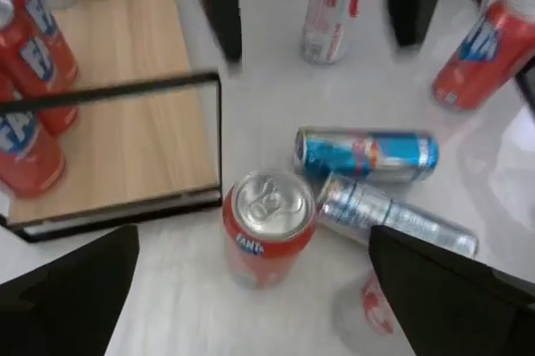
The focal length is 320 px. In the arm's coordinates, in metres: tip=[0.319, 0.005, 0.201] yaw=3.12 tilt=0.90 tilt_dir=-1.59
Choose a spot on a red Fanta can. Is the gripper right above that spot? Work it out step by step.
Red Fanta can: pixel (498, 48)
Going straight down, the gripper lands at: (233, 327)
Error right in the picture ≈ 0.276 m
Error up in the picture ≈ 0.252 m
Picture right, in the arm's axes = (cos(yaw), sin(yaw)) = (cos(3.12), sin(3.12)) = (-1.000, 0.022)
Picture up, in the arm's axes = (-sin(yaw), cos(yaw)) = (-0.022, -1.000)
Move = error right * picture right + error up * picture up = 0.276 * (-1.000, 0.022) + 0.252 * (-0.022, -1.000) = (-0.282, -0.246) m
Target = tip + move = (0.319, 0.005) + (-0.282, -0.246) = (0.037, -0.241) m
Length of the move = sqrt((-0.282)^2 + (-0.246)^2) = 0.374 m
Lined up (within 0.02 m)? 0.374 >= 0.02, so no
